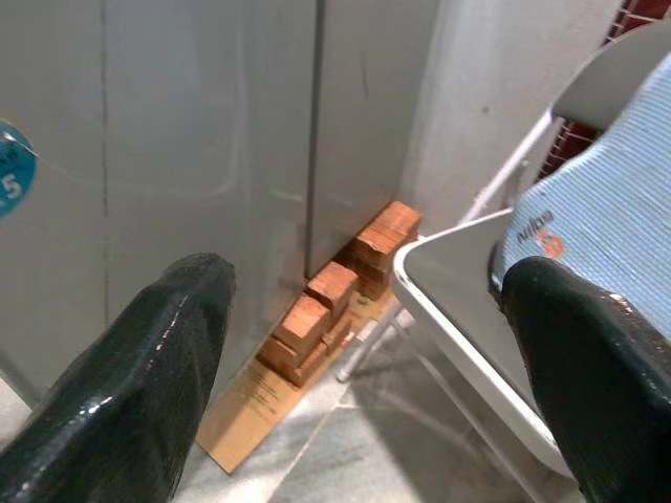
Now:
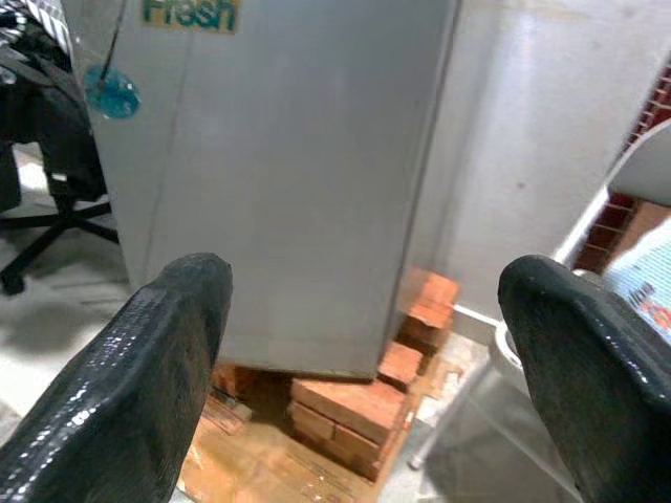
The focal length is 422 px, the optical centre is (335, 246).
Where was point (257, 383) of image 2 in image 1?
hidden
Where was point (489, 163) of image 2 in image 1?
[453, 84]
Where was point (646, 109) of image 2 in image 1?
[616, 19]
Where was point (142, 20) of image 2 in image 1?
out of view
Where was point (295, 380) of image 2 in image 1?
hidden
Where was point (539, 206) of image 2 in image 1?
[502, 134]
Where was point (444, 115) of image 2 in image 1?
[336, 14]
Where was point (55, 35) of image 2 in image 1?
out of view
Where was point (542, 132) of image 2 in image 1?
[508, 48]
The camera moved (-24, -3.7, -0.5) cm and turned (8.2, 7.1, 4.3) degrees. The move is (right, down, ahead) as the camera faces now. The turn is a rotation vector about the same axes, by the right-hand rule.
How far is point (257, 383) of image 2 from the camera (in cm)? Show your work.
In image 1: hidden, so can't triangulate
Depth by eye ~ 101.9 cm
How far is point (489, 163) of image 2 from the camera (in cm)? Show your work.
In image 1: (453, 84)
Lens distortion: small
With the camera's turn undone = (453, 84) rotated by (-8.2, -7.1, -4.3) degrees = (385, 147)
Parallax in x = 385 - 489 = -104 px
Pixels from centre = 385 - 335 = 50 px
Depth = (focal length * move right - pixels from centre * move ahead) / parallax = (422 * (-24) - 50 * (-0.5)) / (-104) = (-10128 - (-25)) / (-104) = -10103 / (-104) = 97.1 cm
